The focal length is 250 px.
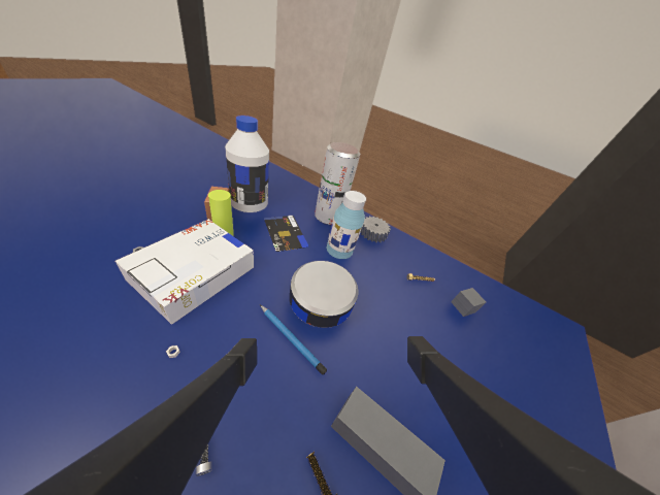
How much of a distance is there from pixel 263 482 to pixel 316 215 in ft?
1.171

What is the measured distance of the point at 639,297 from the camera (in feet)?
3.513

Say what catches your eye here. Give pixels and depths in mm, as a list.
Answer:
- box [187,268]: 281 mm
- can [323,294]: 291 mm
- block [389,446]: 198 mm
- nut [171,349]: 246 mm
- bolt [319,474]: 193 mm
- bottle [347,225]: 348 mm

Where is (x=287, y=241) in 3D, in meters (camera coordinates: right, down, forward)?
(-0.069, -0.009, 0.397)

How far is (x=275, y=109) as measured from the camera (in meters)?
1.938

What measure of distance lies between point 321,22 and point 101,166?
63.14 inches

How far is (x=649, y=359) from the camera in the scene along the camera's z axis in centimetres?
121.7

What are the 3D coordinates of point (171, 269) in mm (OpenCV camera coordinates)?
(-178, 25, 276)

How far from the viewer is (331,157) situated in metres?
0.371

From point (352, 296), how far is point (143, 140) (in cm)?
59.1

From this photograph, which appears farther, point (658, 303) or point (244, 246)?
point (658, 303)

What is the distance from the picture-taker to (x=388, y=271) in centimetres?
39.2

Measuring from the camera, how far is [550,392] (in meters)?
0.294

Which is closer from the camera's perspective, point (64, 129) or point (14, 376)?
point (14, 376)

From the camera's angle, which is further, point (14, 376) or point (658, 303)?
point (658, 303)

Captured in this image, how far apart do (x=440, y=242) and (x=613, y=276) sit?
0.760 metres

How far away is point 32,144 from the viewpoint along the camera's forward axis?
0.458 metres

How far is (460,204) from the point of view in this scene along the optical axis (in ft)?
6.869
